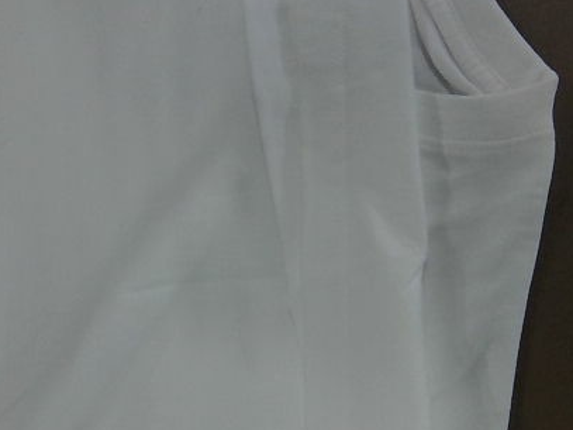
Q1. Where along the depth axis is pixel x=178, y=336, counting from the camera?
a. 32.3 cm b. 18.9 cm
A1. a. 32.3 cm

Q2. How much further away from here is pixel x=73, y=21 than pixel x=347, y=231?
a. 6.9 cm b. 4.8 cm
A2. a. 6.9 cm

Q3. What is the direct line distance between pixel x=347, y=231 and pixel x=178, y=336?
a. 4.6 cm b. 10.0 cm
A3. b. 10.0 cm

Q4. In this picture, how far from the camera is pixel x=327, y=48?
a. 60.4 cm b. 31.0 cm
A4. b. 31.0 cm

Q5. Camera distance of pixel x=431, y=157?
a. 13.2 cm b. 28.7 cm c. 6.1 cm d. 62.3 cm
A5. b. 28.7 cm

